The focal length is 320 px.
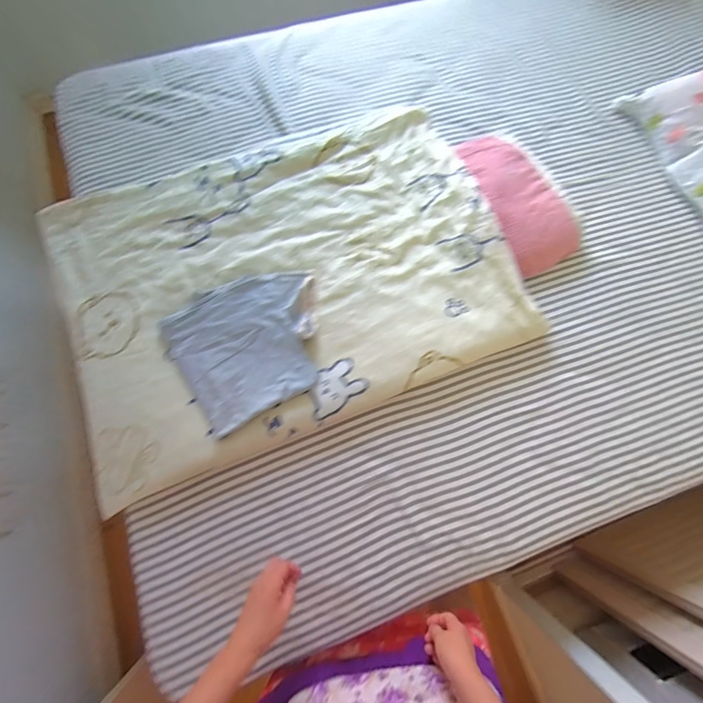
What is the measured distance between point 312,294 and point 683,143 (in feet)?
3.400

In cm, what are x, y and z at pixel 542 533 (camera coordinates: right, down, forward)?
(38.0, 36.2, 62.8)

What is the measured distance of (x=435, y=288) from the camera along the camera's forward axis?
0.683 meters

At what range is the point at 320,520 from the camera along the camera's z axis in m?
0.613

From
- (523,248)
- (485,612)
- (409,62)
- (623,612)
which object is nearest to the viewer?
(523,248)

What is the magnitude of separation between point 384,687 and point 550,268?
2.871ft

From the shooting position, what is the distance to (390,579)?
23.23 inches

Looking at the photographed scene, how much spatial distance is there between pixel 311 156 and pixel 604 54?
948 millimetres

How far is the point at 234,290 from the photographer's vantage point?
66.5cm

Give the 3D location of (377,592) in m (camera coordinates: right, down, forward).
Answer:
(0.048, 0.448, 0.585)

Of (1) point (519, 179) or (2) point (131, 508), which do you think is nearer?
(2) point (131, 508)

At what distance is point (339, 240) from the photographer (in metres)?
0.717

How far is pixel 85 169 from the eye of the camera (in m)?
0.768

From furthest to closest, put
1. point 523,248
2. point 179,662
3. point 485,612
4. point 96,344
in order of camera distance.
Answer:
point 485,612 → point 523,248 → point 96,344 → point 179,662

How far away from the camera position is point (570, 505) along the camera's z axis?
2.092 ft

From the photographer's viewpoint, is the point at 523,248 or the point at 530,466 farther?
the point at 523,248

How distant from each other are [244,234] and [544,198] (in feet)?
2.298

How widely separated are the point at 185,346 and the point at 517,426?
0.714 metres

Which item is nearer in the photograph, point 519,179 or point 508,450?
point 508,450

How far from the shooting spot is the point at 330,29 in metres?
0.988

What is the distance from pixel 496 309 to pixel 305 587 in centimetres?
65.1

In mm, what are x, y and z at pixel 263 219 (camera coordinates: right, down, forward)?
(-202, -302, 722)

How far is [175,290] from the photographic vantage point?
67.3cm
